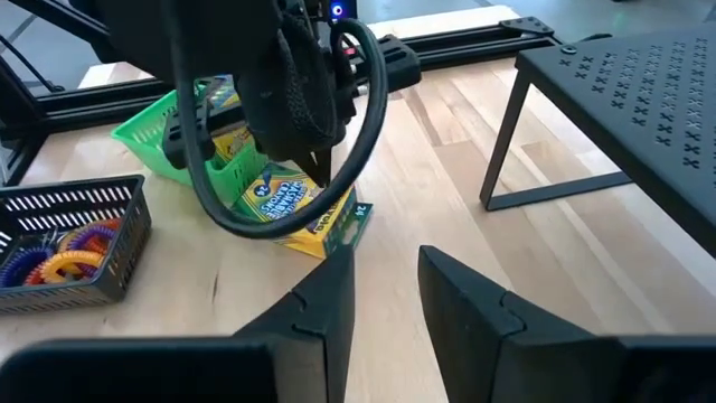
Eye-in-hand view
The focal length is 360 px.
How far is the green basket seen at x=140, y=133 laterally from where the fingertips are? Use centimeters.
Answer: 24.5 centimeters to the left.
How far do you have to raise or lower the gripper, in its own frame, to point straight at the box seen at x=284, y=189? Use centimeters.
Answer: 5.7 centimeters down.
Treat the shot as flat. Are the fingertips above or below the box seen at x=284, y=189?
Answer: Below.
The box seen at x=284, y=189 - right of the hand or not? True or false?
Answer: False.
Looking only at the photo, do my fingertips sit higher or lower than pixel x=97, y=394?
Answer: Higher.
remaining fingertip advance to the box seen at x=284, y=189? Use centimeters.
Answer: Approx. 23.0 centimeters.
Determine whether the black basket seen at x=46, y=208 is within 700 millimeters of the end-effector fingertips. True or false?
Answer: True.
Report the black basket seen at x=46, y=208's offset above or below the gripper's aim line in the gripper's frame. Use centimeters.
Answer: 7.0 centimeters down.
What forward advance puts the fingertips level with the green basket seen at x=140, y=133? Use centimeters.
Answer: Approx. 29.5 centimeters.
